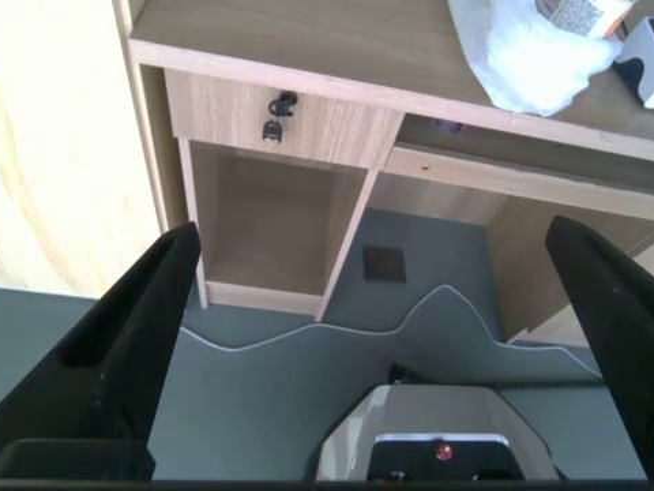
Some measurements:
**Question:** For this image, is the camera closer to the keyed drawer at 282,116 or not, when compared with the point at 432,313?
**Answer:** yes

